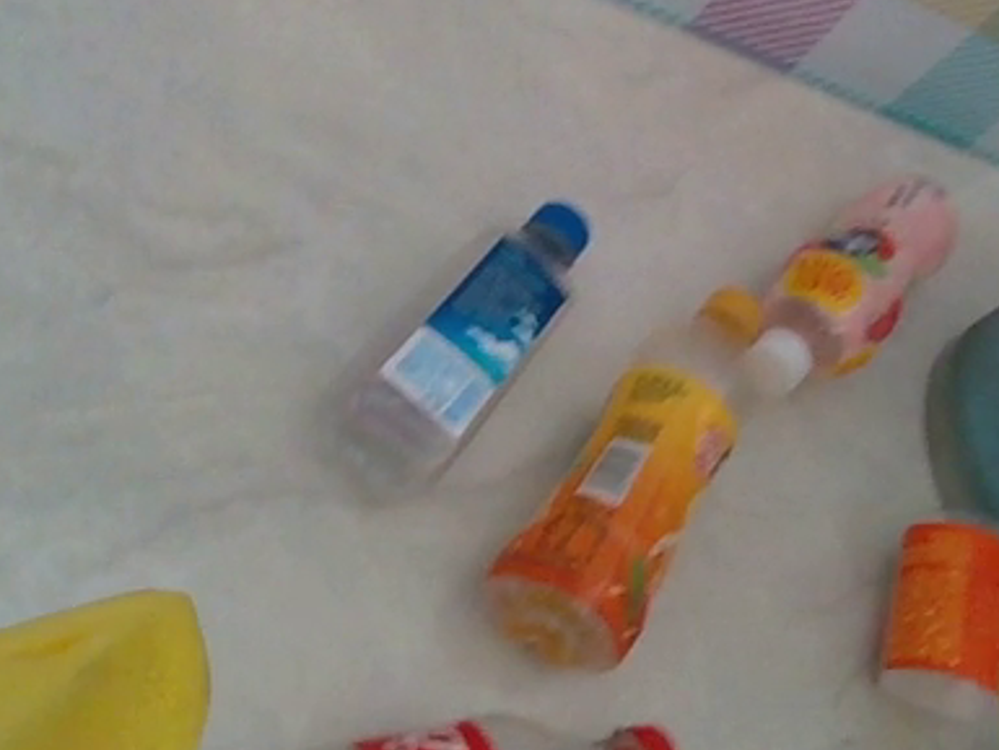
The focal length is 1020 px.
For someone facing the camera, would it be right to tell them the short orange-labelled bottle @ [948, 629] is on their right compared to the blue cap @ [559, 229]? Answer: no
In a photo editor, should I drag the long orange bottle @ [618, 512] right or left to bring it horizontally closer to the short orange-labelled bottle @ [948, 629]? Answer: right
